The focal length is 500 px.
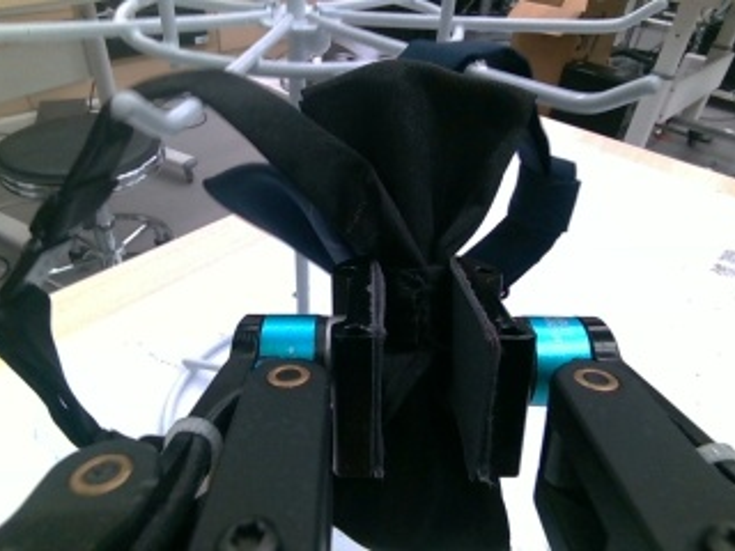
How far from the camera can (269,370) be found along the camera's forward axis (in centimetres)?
7.1

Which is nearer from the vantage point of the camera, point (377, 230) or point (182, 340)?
point (377, 230)

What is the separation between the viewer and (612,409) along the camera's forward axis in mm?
64

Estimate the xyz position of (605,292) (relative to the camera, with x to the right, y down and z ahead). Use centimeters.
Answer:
(18.3, 1.3, 38.4)

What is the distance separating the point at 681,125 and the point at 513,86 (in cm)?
270.7

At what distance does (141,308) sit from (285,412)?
1.004 ft

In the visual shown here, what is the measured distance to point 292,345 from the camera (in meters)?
0.081

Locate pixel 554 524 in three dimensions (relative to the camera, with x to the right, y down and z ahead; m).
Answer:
(0.027, 0.036, 0.071)

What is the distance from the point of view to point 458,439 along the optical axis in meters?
0.088

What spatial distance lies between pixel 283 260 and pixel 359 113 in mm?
306

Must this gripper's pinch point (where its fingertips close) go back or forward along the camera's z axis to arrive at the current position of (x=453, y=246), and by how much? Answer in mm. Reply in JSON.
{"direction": "back", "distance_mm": 19}

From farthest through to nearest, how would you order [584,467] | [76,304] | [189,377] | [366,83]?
1. [76,304]
2. [189,377]
3. [366,83]
4. [584,467]

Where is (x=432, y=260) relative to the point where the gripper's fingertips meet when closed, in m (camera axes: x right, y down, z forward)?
(0.004, -0.010, -0.019)

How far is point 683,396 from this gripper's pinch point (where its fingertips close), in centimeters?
27.8

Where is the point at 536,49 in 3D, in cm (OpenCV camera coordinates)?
(69.4, -93.1, 204.6)

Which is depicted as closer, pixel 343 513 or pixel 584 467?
pixel 584 467

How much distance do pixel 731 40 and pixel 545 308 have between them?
273.7cm

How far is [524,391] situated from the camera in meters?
0.075

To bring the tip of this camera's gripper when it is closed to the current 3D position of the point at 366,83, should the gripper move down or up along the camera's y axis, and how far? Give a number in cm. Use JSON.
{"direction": "up", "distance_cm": 4.0}

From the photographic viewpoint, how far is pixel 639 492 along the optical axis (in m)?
0.051

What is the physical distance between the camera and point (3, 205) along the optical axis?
152.5cm

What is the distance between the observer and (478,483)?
0.285 ft

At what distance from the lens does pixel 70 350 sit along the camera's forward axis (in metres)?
0.301

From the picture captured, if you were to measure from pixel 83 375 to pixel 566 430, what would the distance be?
0.295 m

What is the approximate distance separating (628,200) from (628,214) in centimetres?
3.0

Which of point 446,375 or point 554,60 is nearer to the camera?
point 446,375

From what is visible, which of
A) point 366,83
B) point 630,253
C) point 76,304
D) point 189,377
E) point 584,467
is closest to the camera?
point 584,467
